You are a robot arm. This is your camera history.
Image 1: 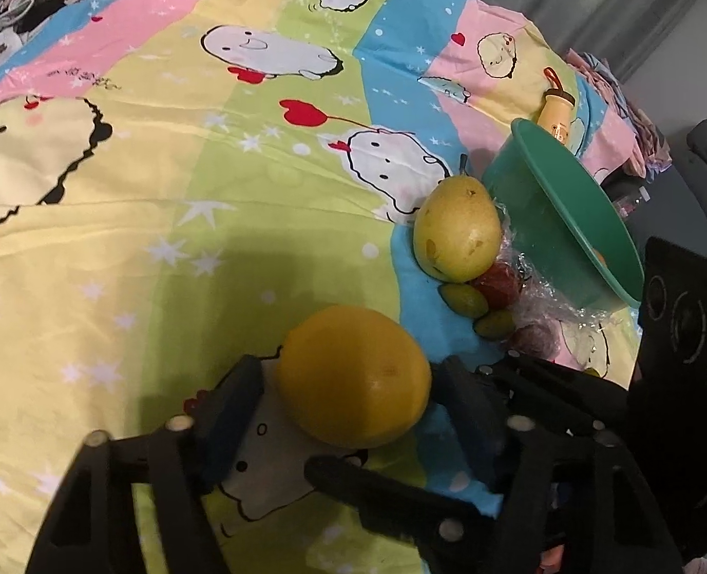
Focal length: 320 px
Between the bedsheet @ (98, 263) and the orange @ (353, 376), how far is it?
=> 12.2 cm
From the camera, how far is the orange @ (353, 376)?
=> 9.4 cm
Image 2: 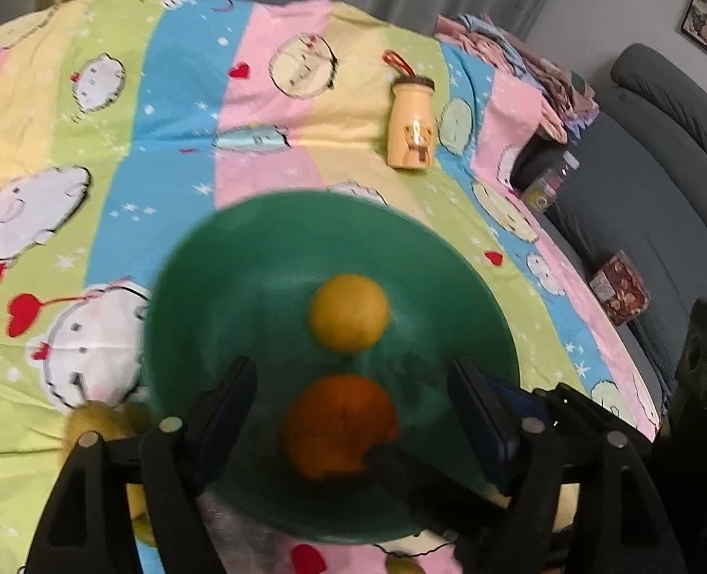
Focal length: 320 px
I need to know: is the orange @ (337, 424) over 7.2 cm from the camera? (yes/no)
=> yes
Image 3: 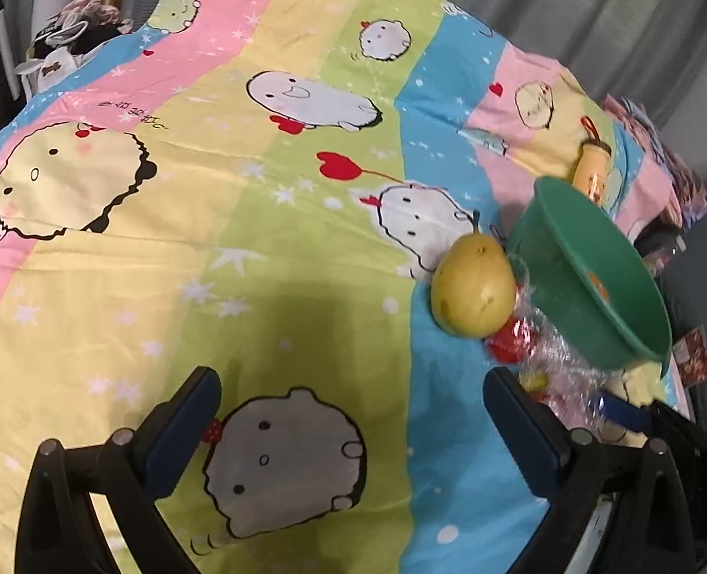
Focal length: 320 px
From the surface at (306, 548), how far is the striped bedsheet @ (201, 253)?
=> 15.5 cm
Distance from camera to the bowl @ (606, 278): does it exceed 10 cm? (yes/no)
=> yes
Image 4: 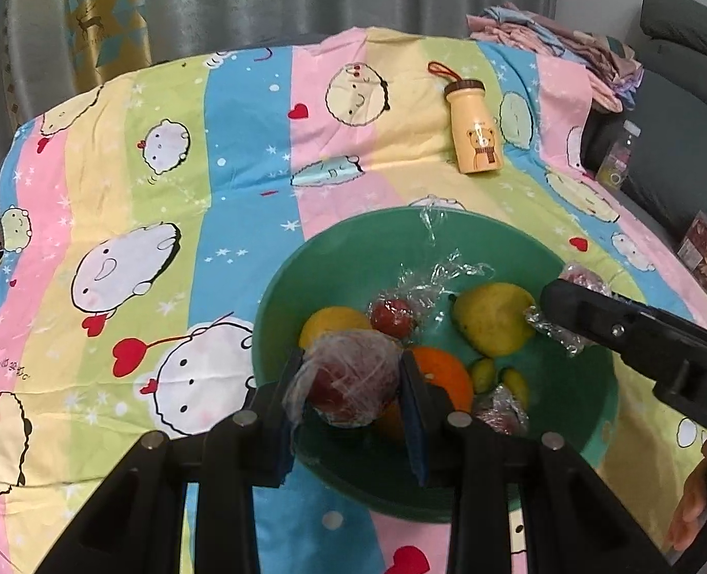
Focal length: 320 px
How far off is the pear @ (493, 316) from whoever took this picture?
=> 19.2 cm
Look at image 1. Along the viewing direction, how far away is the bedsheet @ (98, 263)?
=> 10.7 cm
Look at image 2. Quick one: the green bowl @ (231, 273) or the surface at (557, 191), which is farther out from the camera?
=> the surface at (557, 191)
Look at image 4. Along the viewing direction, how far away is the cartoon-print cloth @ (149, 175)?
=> 35.4 cm
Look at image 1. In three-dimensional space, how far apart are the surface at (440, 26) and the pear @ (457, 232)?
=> 42.4 cm
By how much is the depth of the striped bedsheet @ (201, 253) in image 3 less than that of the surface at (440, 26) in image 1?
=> 18.9 cm
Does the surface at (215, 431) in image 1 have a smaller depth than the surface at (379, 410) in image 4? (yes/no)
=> yes
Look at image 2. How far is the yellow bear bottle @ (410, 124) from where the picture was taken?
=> 38.1 cm
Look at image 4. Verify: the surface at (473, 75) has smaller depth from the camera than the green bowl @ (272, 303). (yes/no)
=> no
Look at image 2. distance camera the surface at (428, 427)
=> 19.3 cm
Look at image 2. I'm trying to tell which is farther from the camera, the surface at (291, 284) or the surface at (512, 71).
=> the surface at (512, 71)
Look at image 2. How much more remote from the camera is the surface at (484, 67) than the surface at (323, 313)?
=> 25.9 cm
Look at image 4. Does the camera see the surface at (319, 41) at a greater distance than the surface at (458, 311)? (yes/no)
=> yes
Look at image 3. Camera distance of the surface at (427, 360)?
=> 17.4 cm
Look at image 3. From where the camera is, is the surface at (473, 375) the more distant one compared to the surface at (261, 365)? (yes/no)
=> yes
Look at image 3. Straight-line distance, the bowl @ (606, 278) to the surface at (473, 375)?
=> 25.3 cm
